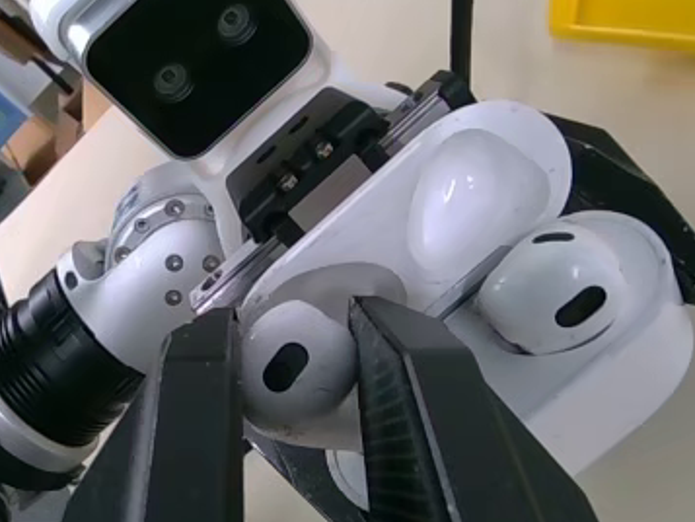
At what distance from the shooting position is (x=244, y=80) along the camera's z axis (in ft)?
0.545

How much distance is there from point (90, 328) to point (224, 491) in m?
0.192

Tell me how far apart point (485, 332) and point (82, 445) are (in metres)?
0.185

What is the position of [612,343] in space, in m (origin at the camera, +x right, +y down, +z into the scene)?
(0.041, 0.013, 0.125)

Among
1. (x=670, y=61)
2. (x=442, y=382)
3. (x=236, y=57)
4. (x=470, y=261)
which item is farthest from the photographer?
(x=670, y=61)

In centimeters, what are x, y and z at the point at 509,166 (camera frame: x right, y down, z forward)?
(2.4, -1.4, 12.0)

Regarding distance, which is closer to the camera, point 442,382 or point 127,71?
point 442,382

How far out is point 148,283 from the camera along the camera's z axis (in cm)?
23.6

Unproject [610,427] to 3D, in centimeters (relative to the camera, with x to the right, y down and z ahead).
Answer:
(4.2, 2.7, 13.0)

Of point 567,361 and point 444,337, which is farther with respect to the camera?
point 567,361

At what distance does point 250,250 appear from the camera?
16.9 cm

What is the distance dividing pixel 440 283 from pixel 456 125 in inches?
0.97

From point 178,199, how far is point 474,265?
0.144 meters

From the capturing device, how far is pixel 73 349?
0.794ft

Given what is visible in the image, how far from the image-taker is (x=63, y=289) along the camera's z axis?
246mm

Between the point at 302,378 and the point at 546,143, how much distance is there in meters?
0.055

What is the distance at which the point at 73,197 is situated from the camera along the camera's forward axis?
65.4 centimetres

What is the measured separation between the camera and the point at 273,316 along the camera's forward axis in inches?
3.85

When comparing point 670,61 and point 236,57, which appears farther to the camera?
point 670,61

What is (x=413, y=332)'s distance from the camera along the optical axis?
85 mm

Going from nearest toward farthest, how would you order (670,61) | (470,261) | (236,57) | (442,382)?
(442,382) → (470,261) → (236,57) → (670,61)

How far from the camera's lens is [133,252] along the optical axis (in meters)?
0.241

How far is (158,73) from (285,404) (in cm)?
8.7
